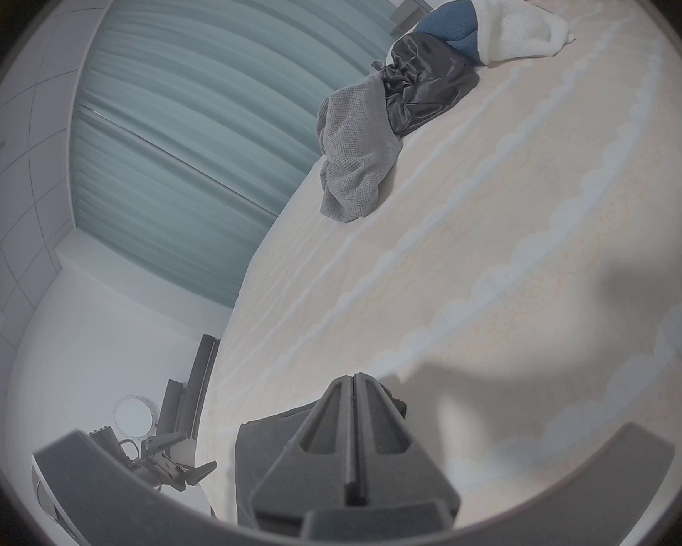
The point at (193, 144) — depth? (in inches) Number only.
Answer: 43
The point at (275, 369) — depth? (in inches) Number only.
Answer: 10
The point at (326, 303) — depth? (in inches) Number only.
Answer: 9
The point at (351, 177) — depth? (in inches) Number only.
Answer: 8
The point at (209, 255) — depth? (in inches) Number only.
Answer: 71
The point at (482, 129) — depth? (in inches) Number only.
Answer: 5
